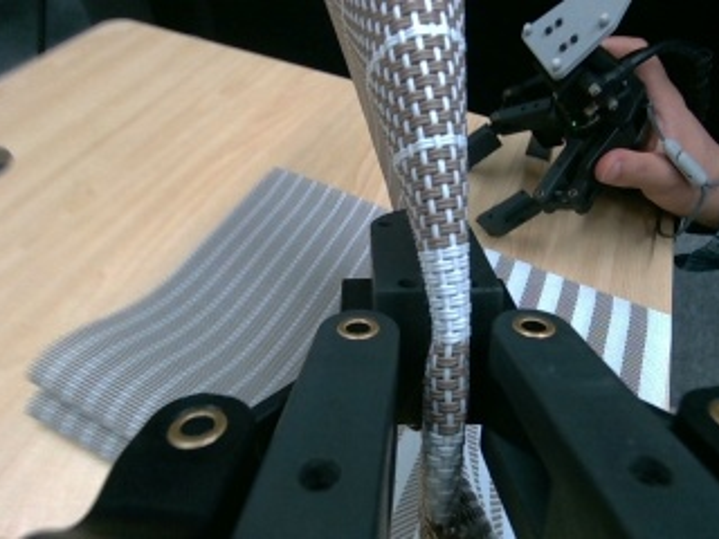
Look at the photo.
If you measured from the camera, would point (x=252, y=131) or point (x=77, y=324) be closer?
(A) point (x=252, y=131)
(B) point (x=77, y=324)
B
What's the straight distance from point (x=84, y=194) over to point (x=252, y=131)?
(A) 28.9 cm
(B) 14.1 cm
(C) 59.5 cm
B
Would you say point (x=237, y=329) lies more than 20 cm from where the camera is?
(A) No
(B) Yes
B
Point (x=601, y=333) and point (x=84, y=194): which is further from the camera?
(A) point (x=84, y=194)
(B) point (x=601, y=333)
A
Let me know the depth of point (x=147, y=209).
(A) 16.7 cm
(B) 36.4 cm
B
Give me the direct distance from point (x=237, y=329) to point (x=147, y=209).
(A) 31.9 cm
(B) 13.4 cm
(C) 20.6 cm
B
